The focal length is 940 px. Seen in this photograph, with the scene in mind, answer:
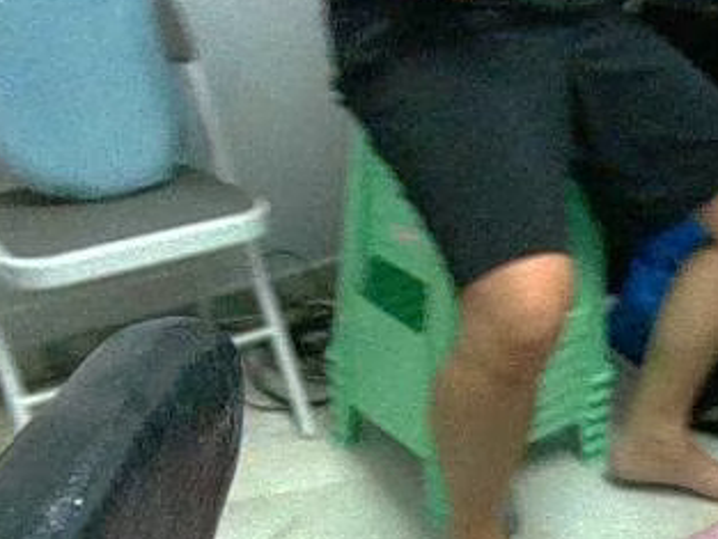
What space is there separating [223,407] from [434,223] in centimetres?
87.7

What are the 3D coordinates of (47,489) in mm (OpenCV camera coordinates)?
(-22, 16, 69)

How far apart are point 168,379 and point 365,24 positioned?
3.268 feet

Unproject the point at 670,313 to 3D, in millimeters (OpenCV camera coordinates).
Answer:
(410, 57, 1195)

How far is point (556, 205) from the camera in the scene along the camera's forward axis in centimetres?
95.3

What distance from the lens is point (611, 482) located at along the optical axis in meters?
1.317

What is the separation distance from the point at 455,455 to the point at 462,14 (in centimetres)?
47.0

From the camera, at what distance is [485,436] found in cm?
96.7

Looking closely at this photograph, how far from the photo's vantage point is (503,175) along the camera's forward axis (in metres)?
0.946

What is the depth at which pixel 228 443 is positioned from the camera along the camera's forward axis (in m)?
0.099

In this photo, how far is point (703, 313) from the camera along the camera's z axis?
116.2 cm

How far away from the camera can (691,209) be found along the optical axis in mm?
1119

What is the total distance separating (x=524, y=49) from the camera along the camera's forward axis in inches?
40.24

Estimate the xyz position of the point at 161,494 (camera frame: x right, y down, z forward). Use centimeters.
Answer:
(-1.6, 1.9, 7.8)

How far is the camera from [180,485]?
83 millimetres
